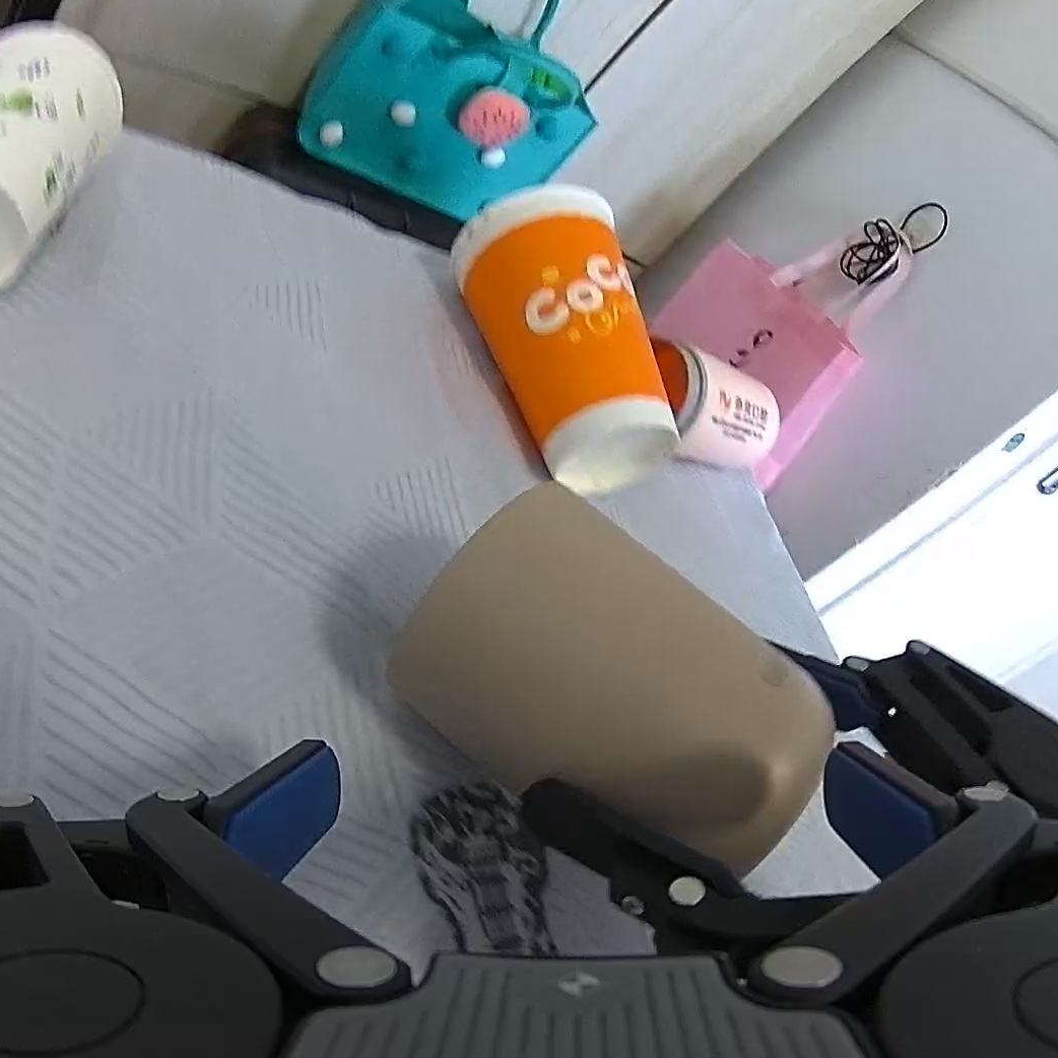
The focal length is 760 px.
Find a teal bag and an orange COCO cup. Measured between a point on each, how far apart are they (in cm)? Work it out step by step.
Teal bag: at (454, 118), depth ≈ 70.7 cm
Orange COCO cup: at (566, 331), depth ≈ 32.2 cm
Difference across the image ≈ 40.3 cm
Depth difference = 70.7 − 32.2 = 38.5 cm
Total distance = √(difference across the image² + depth difference²) = √(40.3² + 38.5²) = 55.7 cm
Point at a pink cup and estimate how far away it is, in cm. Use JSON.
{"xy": [728, 407], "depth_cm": 41.1}
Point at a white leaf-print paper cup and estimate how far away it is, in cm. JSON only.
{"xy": [7, 179], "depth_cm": 15.3}
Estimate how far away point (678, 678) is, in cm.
17.4
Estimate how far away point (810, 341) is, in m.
0.95
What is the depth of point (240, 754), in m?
0.17
